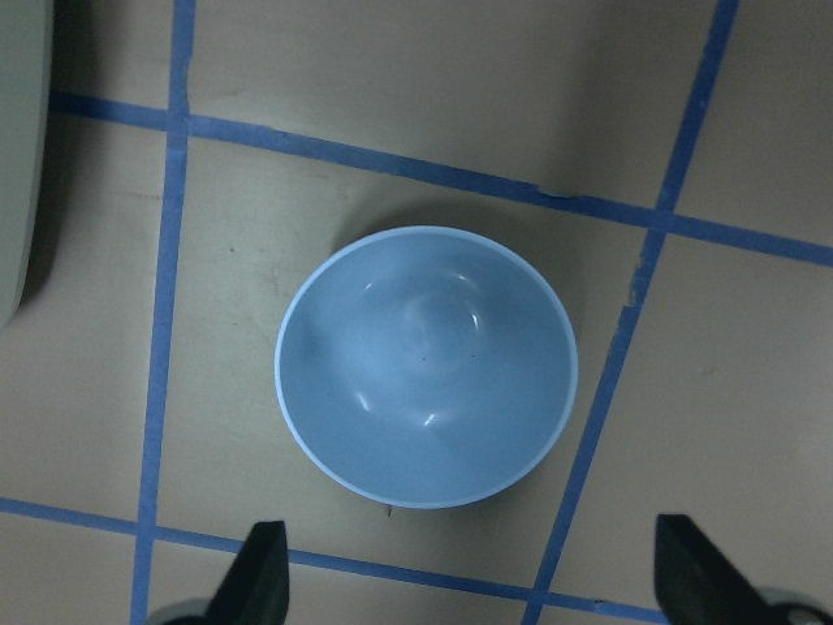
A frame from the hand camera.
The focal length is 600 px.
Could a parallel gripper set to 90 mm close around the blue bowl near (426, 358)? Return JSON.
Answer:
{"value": false}
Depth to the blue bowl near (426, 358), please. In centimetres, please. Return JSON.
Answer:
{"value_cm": 32.1}
